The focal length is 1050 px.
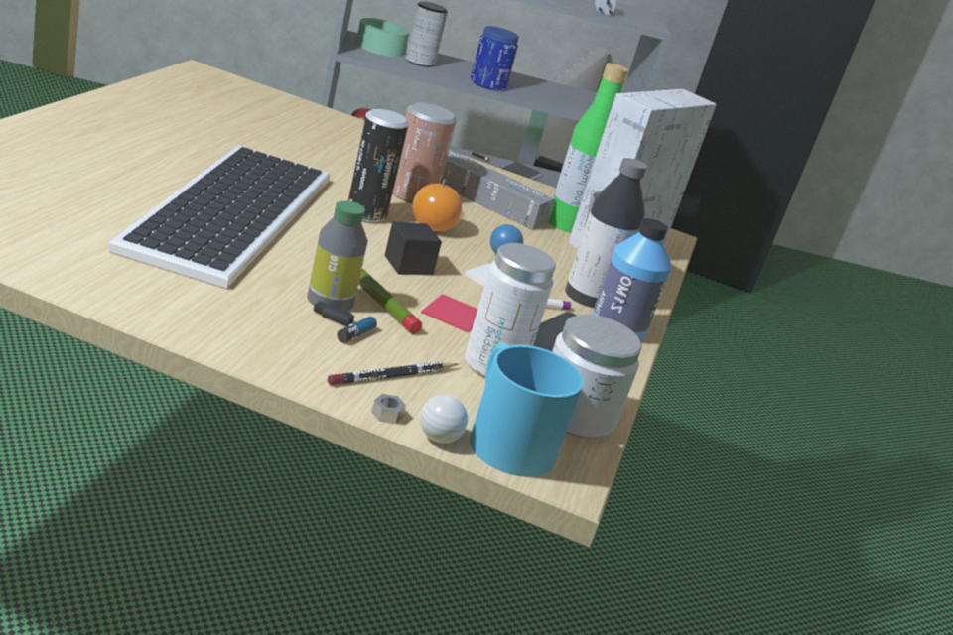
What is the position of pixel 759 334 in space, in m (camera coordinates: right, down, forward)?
(0.811, 0.050, 3.009)

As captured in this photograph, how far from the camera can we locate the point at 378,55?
221.3 cm

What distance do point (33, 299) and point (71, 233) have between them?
137 millimetres

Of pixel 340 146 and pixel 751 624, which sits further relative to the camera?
pixel 751 624

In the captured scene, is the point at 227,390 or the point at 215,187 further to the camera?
the point at 215,187

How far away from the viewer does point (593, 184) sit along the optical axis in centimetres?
138.0

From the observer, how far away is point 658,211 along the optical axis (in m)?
1.45

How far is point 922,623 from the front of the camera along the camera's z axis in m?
2.02

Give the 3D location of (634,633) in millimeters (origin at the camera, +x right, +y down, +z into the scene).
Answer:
(270, 539, 1794)

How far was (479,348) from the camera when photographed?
1.05 m

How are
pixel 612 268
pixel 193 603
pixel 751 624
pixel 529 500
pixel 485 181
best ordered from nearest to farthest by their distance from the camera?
pixel 529 500
pixel 612 268
pixel 485 181
pixel 193 603
pixel 751 624

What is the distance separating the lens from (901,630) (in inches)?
78.19

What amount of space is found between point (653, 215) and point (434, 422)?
0.64 meters

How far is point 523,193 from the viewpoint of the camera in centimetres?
143.8

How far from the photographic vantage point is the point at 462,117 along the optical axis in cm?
349.8

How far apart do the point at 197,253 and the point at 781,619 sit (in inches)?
52.54

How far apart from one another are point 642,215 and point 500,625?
2.685 feet
